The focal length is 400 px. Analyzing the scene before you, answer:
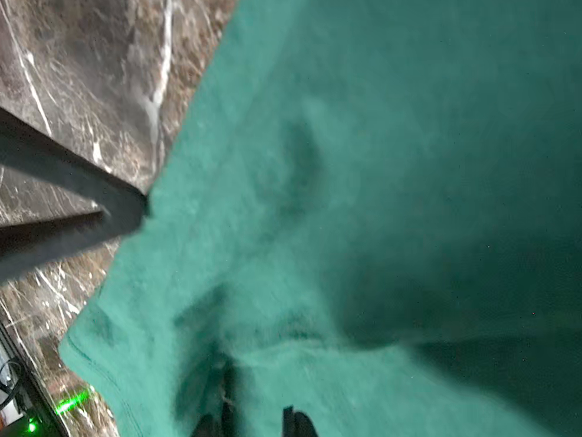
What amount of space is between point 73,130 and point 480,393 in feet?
0.708

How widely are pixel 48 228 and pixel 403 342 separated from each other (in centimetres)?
11.7

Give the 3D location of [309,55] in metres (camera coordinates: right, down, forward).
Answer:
(0.004, -0.036, 0.093)

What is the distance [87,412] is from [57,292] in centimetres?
10.4

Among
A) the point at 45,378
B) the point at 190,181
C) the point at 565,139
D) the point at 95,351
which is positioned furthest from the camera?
the point at 45,378

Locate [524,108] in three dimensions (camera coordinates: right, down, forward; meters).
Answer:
(0.042, -0.019, 0.077)

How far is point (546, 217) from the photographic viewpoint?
0.269ft

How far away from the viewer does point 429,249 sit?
9.6 centimetres

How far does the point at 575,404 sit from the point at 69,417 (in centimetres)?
42.7

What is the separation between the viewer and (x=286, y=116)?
10.0 cm

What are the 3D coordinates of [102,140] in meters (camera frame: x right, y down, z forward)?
(-0.096, -0.037, 0.190)

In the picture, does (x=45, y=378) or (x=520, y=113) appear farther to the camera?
(x=45, y=378)

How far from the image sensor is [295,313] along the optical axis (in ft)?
0.406

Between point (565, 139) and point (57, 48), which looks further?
point (57, 48)

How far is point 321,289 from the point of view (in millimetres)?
115

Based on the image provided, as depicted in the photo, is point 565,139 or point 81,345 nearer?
point 565,139

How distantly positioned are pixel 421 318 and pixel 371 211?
0.027m

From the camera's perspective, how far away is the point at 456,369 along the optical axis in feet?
0.332

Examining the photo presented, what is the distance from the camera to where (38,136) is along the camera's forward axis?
11.8cm

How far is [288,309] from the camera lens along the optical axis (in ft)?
0.409

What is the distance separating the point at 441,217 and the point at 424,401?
0.047 metres

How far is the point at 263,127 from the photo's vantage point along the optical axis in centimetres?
10.5

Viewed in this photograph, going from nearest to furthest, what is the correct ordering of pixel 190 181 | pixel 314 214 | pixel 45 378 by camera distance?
pixel 314 214 → pixel 190 181 → pixel 45 378
